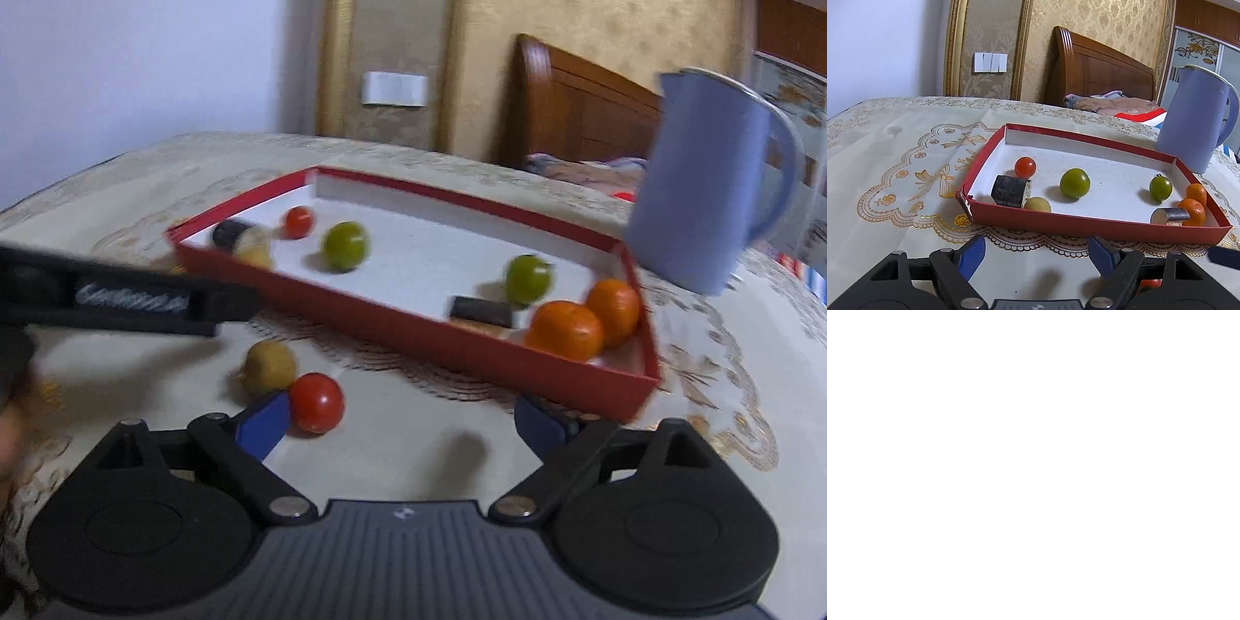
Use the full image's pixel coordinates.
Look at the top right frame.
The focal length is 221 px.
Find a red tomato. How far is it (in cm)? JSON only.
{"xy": [1025, 166], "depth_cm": 26.4}
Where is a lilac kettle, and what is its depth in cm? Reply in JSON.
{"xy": [1192, 119], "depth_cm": 37.0}
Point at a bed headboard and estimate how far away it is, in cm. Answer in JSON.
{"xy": [1098, 69], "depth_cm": 132.2}
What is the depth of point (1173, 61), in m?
2.647
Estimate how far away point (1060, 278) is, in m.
0.166
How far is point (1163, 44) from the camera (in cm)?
208.6
